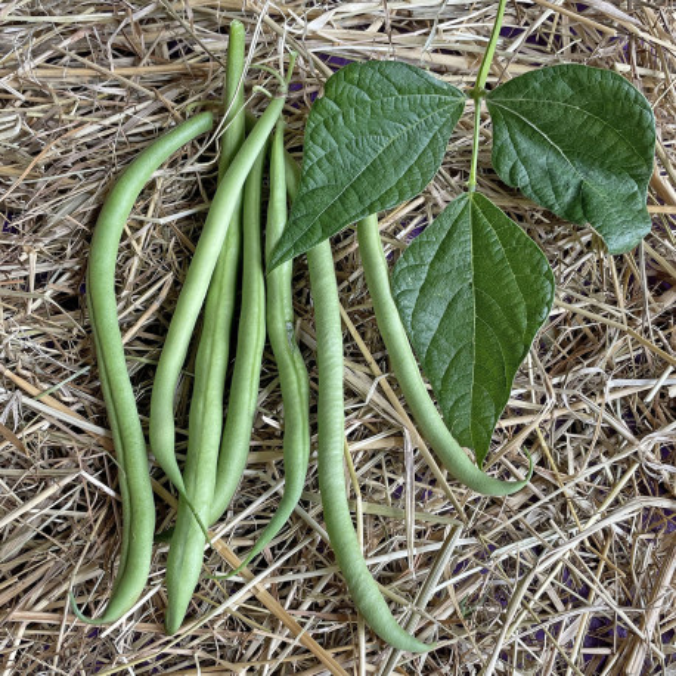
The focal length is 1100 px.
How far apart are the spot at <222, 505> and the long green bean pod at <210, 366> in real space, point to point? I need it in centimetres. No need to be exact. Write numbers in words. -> Four centimetres.
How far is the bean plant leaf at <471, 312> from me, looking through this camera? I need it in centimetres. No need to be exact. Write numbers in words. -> Thirty-one centimetres.
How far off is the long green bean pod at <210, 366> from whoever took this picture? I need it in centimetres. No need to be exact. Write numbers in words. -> Thirty-three centimetres.
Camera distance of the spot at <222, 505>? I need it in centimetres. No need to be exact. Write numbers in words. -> Thirty-three centimetres.
